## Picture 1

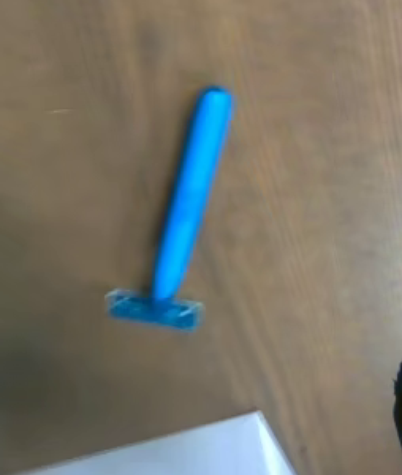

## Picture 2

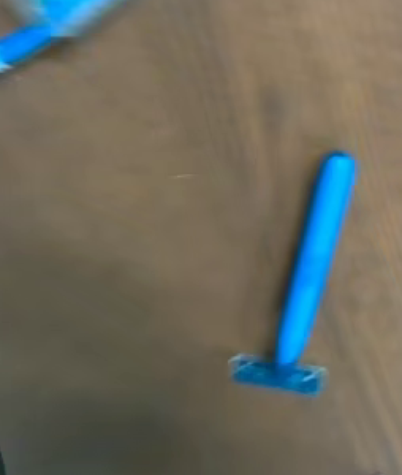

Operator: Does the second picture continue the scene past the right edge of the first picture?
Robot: no
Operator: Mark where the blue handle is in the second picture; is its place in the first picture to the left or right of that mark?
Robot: left
